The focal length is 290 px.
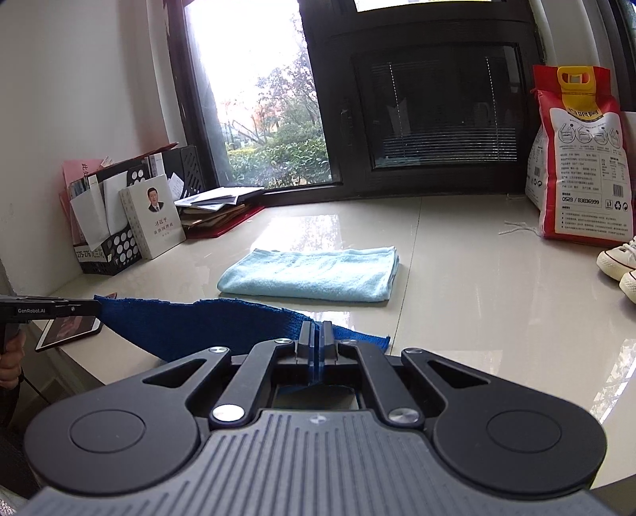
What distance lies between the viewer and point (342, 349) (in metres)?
0.098

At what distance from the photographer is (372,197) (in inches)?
38.81

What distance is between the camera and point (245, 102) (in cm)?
106.3

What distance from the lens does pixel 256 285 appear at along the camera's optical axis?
504 millimetres

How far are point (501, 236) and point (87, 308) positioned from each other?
2.363ft

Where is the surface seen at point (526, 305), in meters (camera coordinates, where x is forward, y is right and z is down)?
(0.334, 0.293, 0.067)

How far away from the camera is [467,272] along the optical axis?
45.2 centimetres

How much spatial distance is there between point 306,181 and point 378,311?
0.809 m

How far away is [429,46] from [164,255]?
1.052 metres

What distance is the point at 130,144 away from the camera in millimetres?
1008

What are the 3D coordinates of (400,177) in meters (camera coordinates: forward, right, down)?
(0.923, 0.282, -0.264)

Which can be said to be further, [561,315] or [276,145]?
[276,145]

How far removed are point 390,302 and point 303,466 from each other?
0.400 meters

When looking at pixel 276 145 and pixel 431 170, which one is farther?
pixel 276 145

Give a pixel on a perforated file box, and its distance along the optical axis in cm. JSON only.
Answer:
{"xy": [115, 246], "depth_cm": 77.5}

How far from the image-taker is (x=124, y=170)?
0.794 metres

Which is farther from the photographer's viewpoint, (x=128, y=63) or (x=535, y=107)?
(x=128, y=63)

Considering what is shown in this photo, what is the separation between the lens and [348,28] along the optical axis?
0.745 m
